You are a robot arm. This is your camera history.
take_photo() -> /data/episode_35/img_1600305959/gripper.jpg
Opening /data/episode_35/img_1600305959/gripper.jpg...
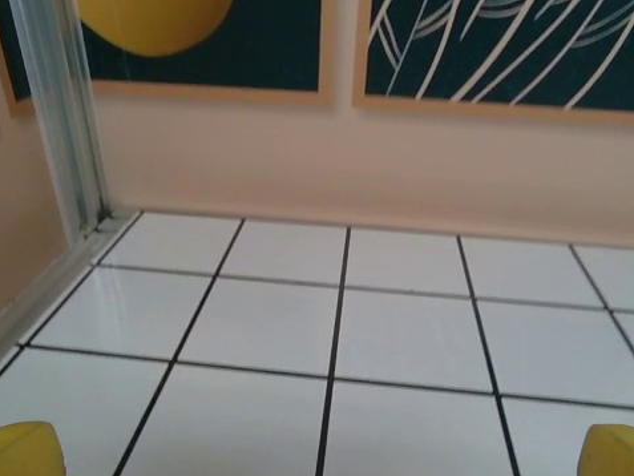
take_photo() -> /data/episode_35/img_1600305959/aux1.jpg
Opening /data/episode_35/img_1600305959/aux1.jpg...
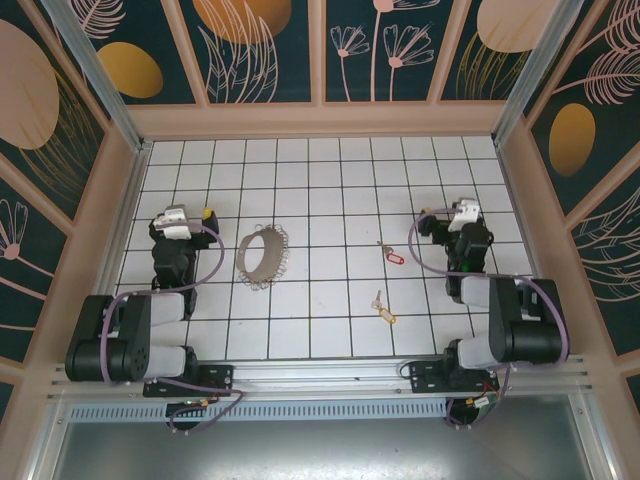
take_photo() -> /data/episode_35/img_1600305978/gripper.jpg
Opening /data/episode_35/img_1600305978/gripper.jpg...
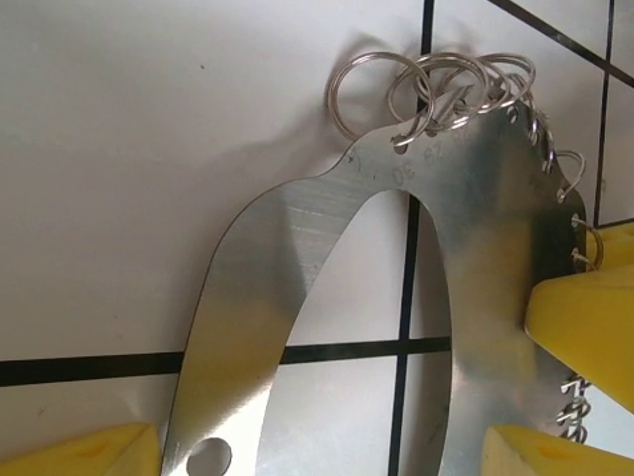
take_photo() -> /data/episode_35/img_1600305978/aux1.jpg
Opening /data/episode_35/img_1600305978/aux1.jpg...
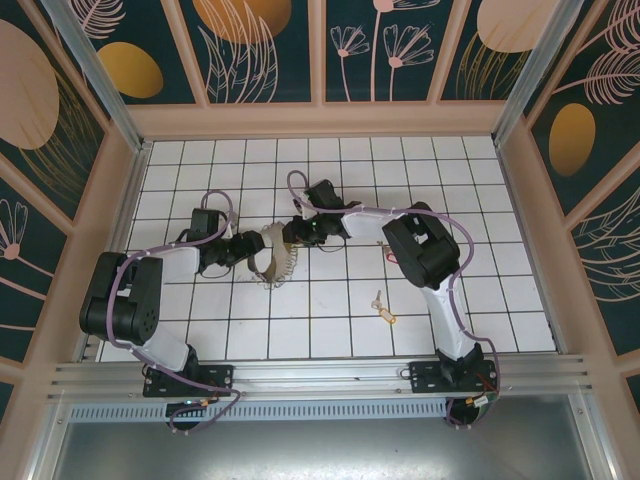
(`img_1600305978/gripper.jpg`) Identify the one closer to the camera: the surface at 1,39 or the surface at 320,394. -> surface at 1,39
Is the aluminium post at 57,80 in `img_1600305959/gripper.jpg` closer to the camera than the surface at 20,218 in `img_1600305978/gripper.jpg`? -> Nope
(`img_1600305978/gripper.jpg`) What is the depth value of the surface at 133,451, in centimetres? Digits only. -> 8.2
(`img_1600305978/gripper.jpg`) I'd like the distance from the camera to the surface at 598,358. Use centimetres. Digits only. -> 12.5
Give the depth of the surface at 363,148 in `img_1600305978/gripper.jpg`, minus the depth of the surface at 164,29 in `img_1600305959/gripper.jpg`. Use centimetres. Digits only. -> -35.3
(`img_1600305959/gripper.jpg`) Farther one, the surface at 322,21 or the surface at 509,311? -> surface at 322,21
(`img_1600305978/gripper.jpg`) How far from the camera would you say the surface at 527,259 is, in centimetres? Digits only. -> 14.7
